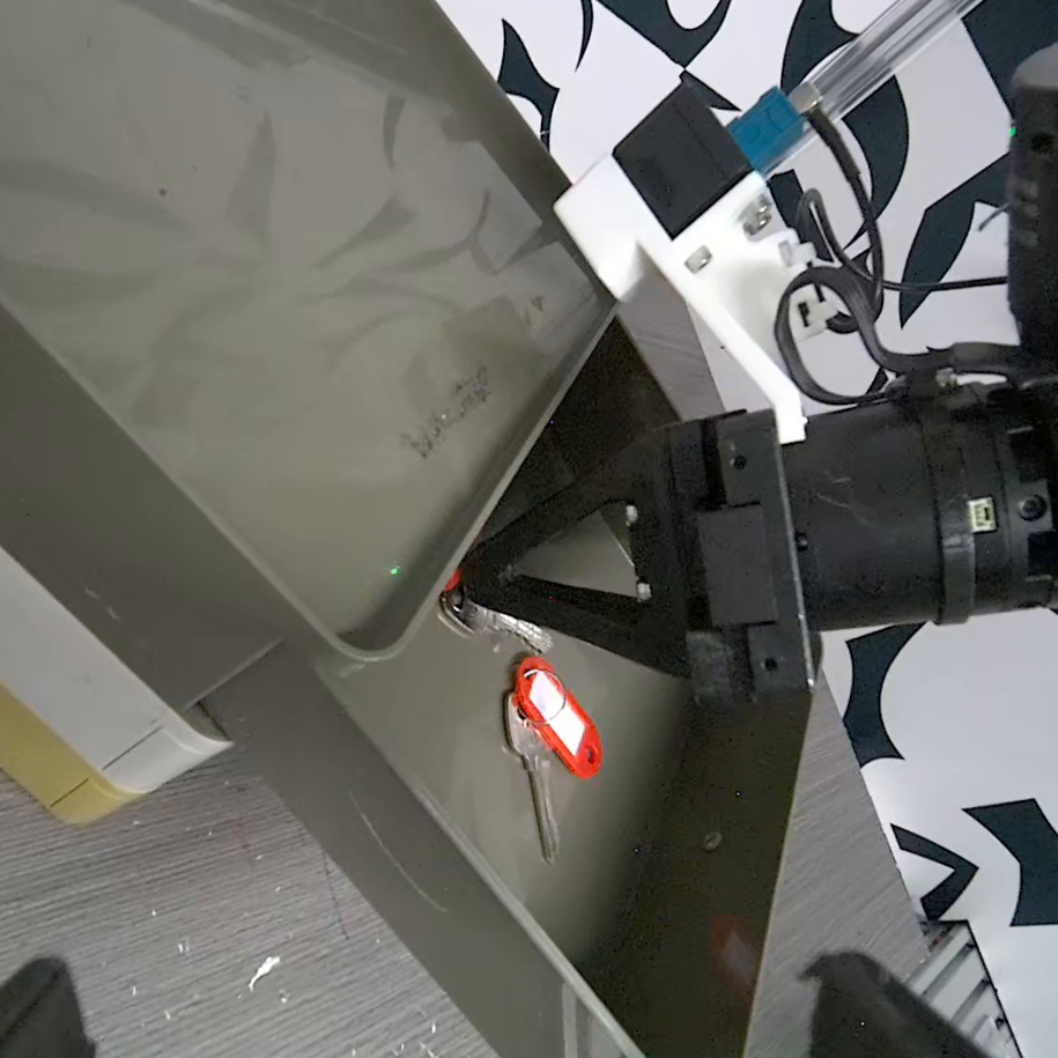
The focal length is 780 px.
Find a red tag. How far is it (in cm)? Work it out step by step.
Location: (547, 703)
Endpoints: (517, 664), (597, 772)
Size in pixels = √((597 - 517)² + (772 - 664)²) = 134 px
True size ≈ 4.9 cm
Depth = focal length × true size / size in pixels = 780 × 4.9 / 134 = 28.5 cm
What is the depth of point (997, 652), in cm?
69.4
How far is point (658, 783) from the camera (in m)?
0.302
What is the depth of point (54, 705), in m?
0.225
